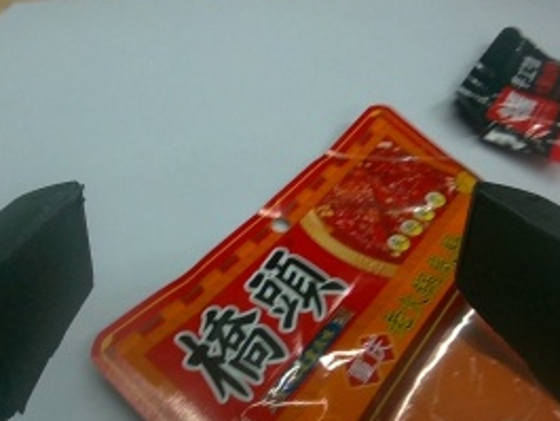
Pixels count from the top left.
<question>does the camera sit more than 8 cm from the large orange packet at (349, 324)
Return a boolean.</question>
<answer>True</answer>
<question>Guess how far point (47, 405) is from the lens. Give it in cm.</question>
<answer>13.5 cm</answer>
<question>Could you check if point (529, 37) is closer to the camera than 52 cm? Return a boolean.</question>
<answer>True</answer>
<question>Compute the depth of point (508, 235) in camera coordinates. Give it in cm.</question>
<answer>7.6 cm</answer>
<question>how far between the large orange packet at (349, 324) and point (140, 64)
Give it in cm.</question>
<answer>18.6 cm</answer>
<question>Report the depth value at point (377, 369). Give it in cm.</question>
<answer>15.2 cm</answer>
